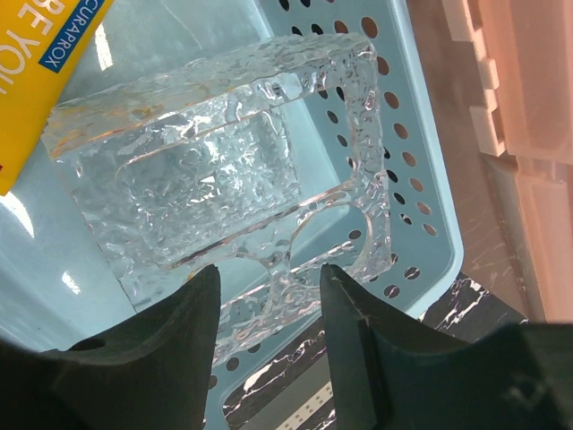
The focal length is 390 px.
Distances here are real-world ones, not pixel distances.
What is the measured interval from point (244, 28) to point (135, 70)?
0.055 metres

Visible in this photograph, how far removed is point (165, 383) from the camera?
71 mm

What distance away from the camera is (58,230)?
0.575 ft

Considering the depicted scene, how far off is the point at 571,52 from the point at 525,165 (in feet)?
0.164

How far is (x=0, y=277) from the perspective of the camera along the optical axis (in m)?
0.170

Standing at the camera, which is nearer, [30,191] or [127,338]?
[127,338]

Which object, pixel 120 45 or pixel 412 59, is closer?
pixel 412 59

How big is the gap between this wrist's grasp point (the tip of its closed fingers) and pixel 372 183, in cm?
5.1

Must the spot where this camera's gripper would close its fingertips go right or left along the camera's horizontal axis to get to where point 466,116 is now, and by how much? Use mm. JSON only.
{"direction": "right", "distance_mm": 72}

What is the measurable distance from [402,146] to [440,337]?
111 millimetres

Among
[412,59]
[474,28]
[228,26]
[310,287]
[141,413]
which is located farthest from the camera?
[228,26]

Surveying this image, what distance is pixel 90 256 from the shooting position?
18.7cm

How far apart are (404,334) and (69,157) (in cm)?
8.9

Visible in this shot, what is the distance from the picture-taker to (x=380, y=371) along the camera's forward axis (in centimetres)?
6.5

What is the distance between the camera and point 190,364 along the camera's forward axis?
0.090 metres

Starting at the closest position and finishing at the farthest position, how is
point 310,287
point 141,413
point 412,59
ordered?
1. point 141,413
2. point 412,59
3. point 310,287

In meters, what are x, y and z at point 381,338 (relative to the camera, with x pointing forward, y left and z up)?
(0.071, -0.017, -0.023)

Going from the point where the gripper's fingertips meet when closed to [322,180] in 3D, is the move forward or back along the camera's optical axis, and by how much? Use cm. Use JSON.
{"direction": "forward", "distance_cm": 8.8}

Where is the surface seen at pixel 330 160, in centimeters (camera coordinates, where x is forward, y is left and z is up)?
(23.3, -2.6, 3.2)

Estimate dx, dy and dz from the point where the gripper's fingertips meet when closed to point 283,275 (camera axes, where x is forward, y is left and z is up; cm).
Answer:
(0.0, -0.5, -0.3)

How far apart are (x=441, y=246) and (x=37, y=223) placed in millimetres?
192

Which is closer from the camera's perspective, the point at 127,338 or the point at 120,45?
the point at 127,338

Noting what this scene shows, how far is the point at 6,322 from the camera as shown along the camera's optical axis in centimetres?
17.7

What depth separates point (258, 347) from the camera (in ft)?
0.686

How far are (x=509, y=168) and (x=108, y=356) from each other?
151 mm

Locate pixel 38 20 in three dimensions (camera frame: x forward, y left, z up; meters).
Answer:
(0.127, 0.083, 0.065)

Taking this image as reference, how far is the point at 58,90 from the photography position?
0.477 ft
